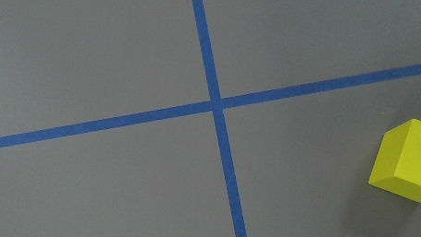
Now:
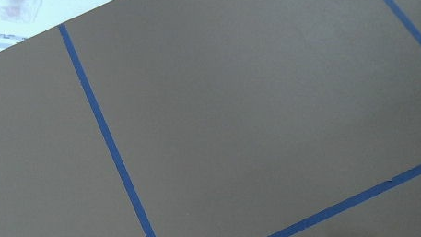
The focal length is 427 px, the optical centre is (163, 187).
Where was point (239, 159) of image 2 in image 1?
out of view
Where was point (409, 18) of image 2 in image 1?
out of view
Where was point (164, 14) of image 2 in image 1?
out of view
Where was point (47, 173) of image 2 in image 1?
out of view
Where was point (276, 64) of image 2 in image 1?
out of view
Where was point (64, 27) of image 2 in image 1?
out of view
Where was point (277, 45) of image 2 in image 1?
out of view
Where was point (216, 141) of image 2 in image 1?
out of view
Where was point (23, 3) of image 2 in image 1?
out of view
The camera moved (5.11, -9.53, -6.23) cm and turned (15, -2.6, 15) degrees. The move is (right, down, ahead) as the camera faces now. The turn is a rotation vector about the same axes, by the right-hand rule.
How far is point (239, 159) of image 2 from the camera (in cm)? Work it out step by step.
Same point in image 1: out of view, so can't triangulate
Depth ~ 51.1 cm
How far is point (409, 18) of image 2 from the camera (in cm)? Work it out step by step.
Same point in image 1: out of view, so can't triangulate
Depth ~ 54.0 cm
